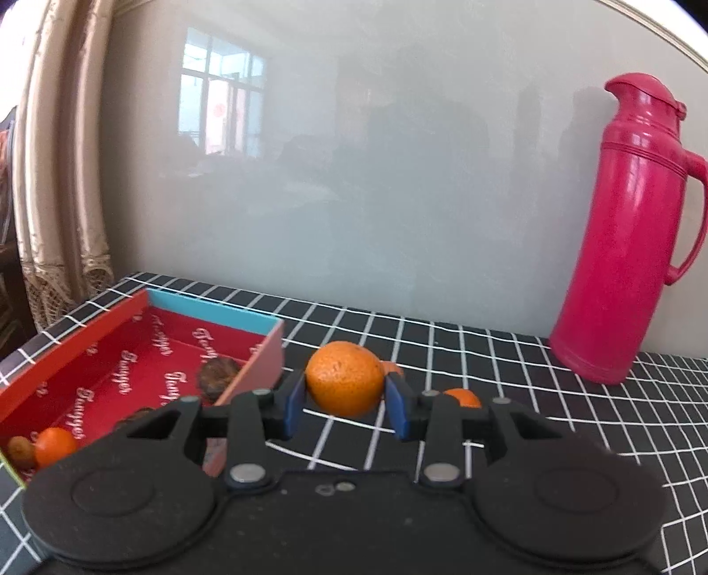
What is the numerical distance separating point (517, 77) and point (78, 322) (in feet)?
2.14

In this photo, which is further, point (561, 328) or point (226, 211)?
point (226, 211)

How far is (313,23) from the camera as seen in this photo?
32.8cm

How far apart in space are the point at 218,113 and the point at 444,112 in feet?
1.05

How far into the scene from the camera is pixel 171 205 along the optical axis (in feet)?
1.59

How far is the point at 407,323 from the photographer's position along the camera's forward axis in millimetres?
418

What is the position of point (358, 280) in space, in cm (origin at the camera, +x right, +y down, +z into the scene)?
(1.6, -2.9, 46.5)

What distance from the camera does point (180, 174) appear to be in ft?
1.50

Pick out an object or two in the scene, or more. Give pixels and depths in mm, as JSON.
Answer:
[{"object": "orange", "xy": [345, 378], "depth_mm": 120}, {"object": "red box", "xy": [133, 367], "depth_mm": 278}, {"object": "checked tablecloth", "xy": [509, 367], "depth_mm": 343}]

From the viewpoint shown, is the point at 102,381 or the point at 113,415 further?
the point at 102,381

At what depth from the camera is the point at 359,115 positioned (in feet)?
1.23

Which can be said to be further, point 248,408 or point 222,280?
point 222,280

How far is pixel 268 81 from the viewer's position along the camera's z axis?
375 mm

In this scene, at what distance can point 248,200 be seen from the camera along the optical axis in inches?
17.85

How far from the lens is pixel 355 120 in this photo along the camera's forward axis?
1.242 ft

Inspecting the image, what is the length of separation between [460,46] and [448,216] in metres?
0.24

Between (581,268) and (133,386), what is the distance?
0.51 m

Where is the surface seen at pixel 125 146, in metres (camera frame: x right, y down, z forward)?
(-0.409, -0.285, 0.455)
